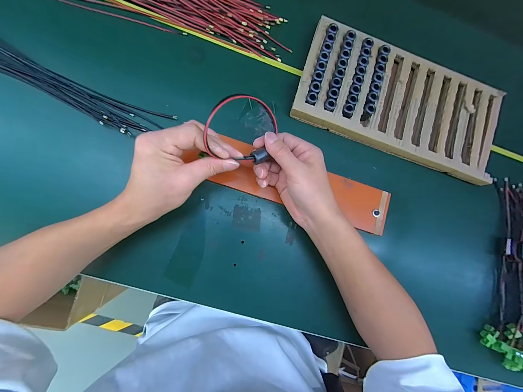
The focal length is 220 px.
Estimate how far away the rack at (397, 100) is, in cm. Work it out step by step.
Edge pixels: (303, 66), (494, 137)
Physical size ≈ 34.3 cm
Apparent size = √((494 − 303)² + (137 − 66)²) = 204 px
Distance from the camera = focal length × physical size / apparent size = 220 × 34.3 / 204 = 37.0 cm
